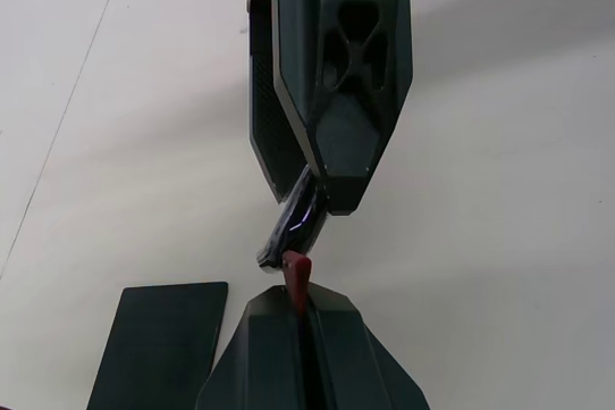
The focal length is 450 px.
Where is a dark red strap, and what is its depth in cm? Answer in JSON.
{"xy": [296, 270], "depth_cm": 8.3}
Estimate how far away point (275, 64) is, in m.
0.094
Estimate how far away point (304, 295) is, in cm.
8.2
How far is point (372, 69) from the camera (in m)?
0.089
